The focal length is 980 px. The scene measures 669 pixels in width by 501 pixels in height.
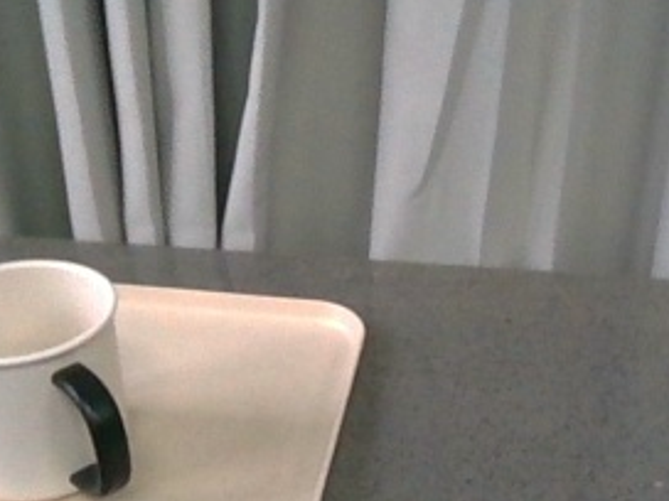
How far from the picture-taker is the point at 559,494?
1.533 feet

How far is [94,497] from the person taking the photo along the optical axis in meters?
0.46

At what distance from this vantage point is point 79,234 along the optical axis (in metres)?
0.73

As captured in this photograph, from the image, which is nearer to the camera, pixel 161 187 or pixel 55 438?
pixel 55 438

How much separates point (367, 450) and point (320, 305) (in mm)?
135

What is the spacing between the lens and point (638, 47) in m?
0.61

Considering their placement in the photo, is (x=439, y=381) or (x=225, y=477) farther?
(x=439, y=381)

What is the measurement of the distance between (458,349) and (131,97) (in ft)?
0.89

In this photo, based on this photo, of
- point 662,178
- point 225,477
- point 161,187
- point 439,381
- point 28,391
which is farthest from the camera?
point 161,187

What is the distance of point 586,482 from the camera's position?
0.47 metres

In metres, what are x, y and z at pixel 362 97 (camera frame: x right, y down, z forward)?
(0.018, -0.100, 0.662)

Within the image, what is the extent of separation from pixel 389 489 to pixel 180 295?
0.723 feet

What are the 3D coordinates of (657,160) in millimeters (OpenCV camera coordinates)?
(207, -56, 641)

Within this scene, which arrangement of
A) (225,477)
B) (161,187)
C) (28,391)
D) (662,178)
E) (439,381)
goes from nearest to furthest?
(28,391) < (225,477) < (439,381) < (662,178) < (161,187)

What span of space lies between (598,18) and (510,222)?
0.464 feet

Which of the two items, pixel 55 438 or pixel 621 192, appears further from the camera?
pixel 621 192

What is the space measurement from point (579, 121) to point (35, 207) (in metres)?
0.40

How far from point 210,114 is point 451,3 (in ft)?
0.59

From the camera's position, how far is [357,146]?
26.70 inches

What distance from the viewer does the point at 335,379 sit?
1.828 ft

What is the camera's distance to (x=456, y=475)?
1.578 ft

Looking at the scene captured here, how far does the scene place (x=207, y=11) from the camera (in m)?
0.63

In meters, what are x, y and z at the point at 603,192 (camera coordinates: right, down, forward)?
(0.177, -0.037, 0.657)
